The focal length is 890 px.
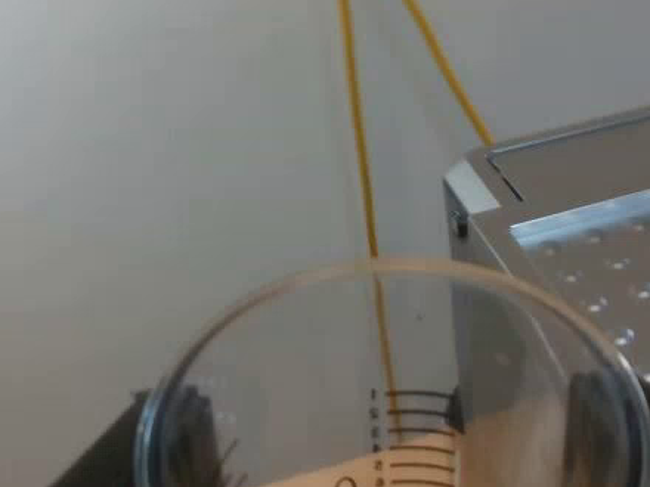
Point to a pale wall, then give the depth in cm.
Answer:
(104, 135), 104.0 cm

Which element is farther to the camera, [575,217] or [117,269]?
[117,269]

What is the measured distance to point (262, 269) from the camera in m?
1.159

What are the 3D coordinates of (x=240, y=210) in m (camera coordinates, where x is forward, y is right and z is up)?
(1.112, -0.105, 0.041)

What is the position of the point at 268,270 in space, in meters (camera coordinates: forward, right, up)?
(1.162, -0.074, -0.035)

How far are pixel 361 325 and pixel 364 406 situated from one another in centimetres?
1.4

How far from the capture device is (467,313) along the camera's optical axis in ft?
0.379

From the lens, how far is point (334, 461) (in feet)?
0.432

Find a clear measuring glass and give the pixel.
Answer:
(399, 312)

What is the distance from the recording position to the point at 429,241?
1.186m

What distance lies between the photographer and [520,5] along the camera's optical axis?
1044 mm

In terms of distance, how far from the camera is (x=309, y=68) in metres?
1.041

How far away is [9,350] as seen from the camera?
115.4 centimetres

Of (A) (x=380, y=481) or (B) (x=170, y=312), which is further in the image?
(B) (x=170, y=312)

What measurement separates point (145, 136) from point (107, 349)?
0.300 meters

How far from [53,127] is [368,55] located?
0.366 meters

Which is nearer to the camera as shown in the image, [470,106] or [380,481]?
[380,481]

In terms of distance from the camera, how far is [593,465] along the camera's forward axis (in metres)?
0.105

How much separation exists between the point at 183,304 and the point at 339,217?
0.230 meters
